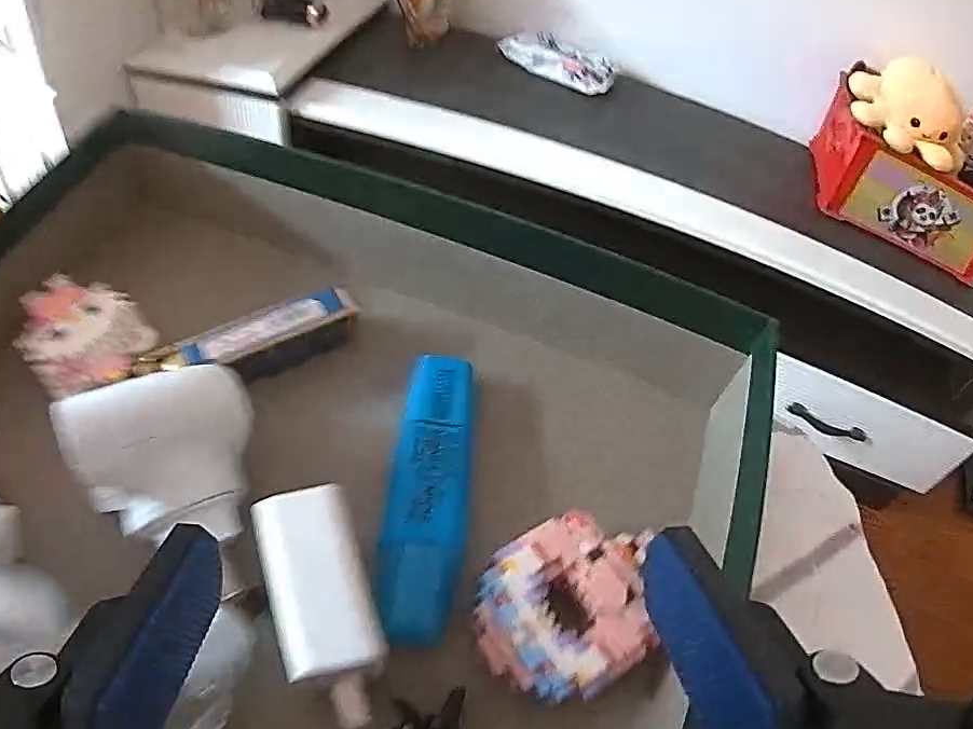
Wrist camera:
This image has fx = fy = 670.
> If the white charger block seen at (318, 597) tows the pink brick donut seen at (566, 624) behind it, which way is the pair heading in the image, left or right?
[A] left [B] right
A
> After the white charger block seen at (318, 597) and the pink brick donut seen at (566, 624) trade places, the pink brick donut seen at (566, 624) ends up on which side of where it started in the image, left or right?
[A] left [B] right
A
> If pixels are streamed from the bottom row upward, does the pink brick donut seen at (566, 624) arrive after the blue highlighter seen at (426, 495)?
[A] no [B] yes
A
